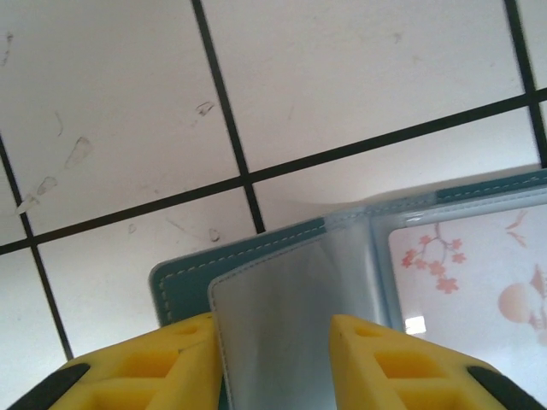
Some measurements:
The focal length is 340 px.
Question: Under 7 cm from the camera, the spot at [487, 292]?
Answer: no

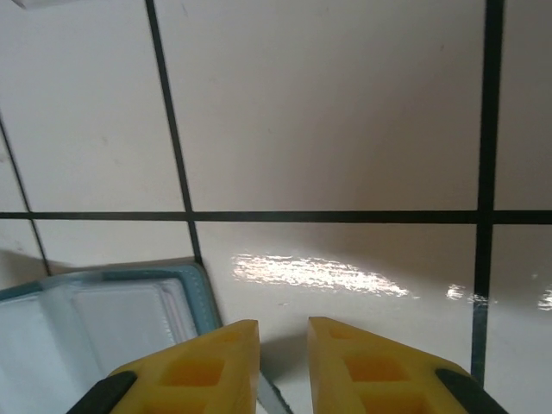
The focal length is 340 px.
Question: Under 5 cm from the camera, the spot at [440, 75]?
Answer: no

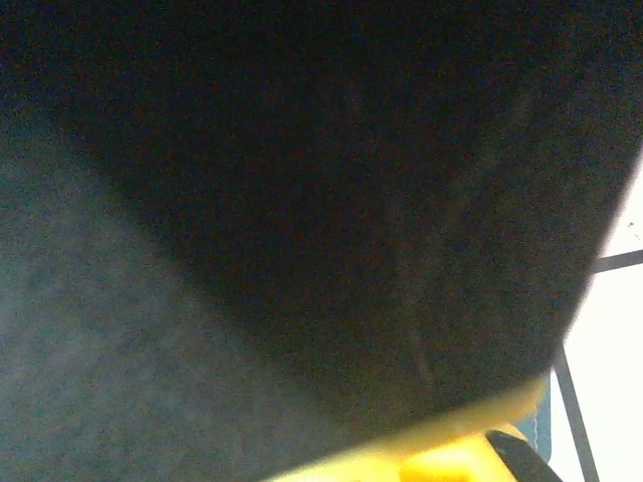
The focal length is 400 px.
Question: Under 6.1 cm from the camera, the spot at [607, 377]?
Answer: no

